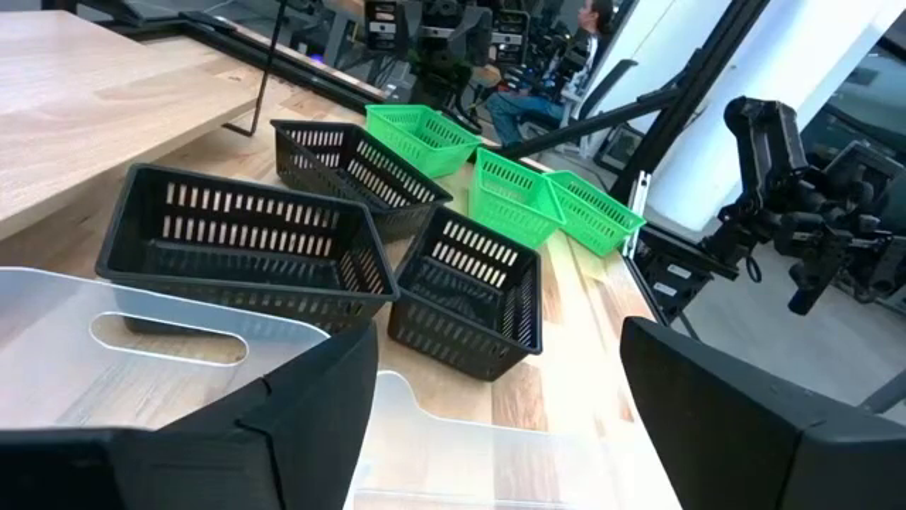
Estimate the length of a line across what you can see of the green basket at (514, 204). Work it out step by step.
Physical size: about 11.4 cm
Opposite edges: (474, 182), (562, 223)
Apparent size = sqrt((562 - 474)^2 + (223 - 182)^2) = 97 px
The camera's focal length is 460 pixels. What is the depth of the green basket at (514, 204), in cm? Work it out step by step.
Distance from the camera = focal length * physical size / apparent size = 460 * 11.4 / 97 = 54.1 cm
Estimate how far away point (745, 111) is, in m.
0.765
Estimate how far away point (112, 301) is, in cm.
26.6
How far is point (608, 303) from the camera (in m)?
0.549
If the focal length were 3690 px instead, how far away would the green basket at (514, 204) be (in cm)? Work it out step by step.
Distance from the camera = focal length * physical size / apparent size = 3690 * 11.4 / 97 = 433.7 cm
